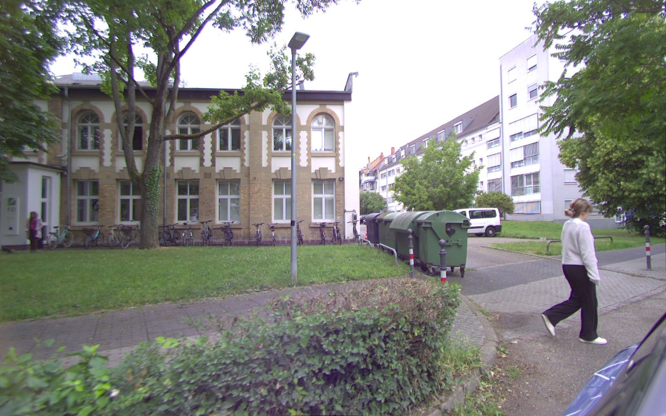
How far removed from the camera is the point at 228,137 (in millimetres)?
18240

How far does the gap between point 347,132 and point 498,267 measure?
37.2 feet

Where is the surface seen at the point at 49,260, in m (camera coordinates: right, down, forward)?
(-8.00, 1.55, 9.88)

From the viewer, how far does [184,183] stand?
18.4 metres

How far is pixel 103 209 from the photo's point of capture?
1740cm

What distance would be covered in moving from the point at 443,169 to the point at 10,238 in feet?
94.4

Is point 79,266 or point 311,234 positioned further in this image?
point 311,234

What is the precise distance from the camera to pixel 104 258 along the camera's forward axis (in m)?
10.0

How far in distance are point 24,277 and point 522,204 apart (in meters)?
42.7

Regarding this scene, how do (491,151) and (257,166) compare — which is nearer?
(257,166)

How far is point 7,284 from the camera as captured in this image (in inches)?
258

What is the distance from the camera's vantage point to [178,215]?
843 inches

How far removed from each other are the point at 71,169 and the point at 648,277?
22416 mm

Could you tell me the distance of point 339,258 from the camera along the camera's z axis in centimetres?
962

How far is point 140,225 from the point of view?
11930 millimetres

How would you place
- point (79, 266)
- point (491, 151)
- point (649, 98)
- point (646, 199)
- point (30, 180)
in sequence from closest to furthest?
point (649, 98) < point (79, 266) < point (30, 180) < point (646, 199) < point (491, 151)

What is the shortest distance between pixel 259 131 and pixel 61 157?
9.87m

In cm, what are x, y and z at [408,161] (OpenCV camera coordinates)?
(783, -402, 3362)

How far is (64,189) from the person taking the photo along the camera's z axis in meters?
17.3

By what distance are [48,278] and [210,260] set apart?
331cm

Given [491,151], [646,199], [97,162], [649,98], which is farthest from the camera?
[491,151]

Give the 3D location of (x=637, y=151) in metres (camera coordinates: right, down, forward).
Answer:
(17.39, -2.86, 19.39)
